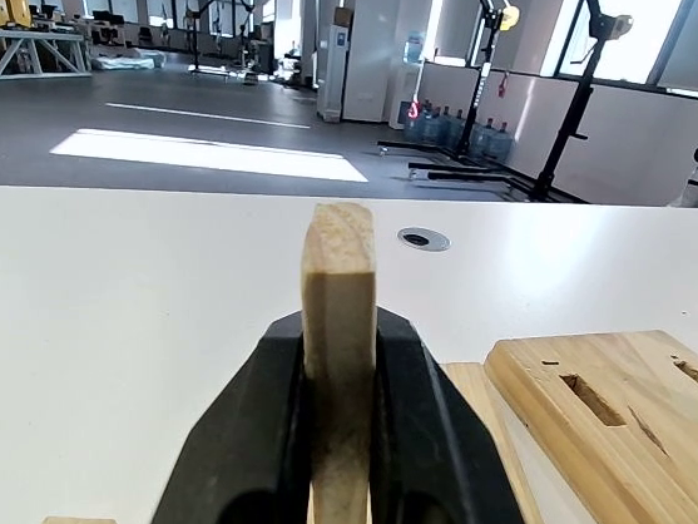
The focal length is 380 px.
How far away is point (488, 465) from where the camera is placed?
0.053 meters

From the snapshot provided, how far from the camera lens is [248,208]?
0.445 m

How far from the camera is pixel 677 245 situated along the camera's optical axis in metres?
0.518

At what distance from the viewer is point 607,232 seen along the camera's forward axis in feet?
1.723

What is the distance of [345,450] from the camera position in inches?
2.88

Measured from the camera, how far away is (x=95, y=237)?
0.343 meters

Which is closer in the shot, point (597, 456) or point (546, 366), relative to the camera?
point (597, 456)

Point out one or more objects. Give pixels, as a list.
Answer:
- windows (632,34)
- floor (201,152)

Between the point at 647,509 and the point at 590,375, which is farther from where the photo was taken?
the point at 590,375

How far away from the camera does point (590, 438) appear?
178 millimetres

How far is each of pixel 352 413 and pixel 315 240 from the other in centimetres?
3.4

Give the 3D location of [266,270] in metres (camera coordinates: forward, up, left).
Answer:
(0.330, -0.008, 0.072)

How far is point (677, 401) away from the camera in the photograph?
0.668ft

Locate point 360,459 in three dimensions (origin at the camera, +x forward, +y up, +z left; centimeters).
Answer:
(7.4, -4.0, -0.2)

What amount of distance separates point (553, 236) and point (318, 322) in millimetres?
502

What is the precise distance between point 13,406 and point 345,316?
213 millimetres

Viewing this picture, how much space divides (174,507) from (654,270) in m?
0.535

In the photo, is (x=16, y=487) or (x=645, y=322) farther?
(x=645, y=322)
